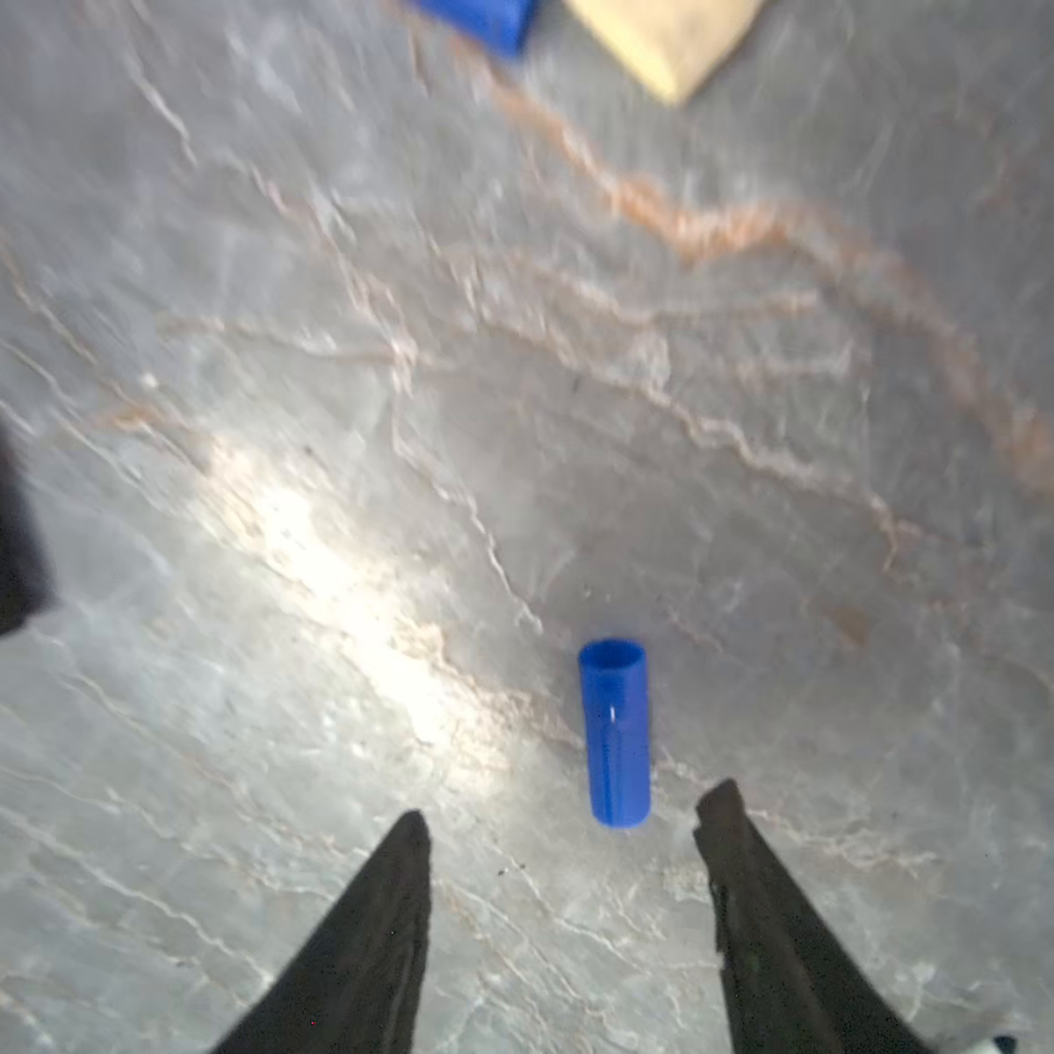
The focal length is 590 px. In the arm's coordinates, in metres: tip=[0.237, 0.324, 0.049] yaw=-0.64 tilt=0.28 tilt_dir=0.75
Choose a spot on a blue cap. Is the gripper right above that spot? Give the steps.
Blue cap: at (610, 660)
Spot straight below the gripper: (556, 719)
Gap right in the image ~ 0.011 m
Gap up in the image ~ 0.015 m
Image right, in the arm's axes = (cos(yaw), sin(yaw)) = (cos(-0.64), sin(-0.64)) = (0.802, -0.597)
Image up, in the arm's axes = (-sin(yaw), cos(yaw)) = (0.597, 0.802)
Move = gap right * image right + gap up * image up = 0.011 * (0.802, -0.597) + 0.015 * (0.597, 0.802) = (0.018, 0.005) m
New position = tip + move = (0.237, 0.324) + (0.018, 0.005) = (0.255, 0.329) m
Distance to move = sqrt(0.018**2 + 0.005**2) = 0.019 m
Lined up (within 0.02 m)? 0.019 < 0.02, so yes
